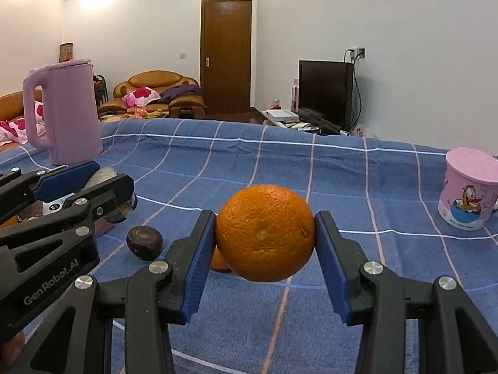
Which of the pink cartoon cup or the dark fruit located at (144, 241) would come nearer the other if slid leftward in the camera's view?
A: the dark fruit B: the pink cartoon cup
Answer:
B
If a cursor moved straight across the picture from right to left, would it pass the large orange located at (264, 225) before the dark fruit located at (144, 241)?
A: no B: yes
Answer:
B
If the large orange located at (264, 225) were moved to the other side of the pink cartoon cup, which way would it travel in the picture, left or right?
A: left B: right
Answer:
B
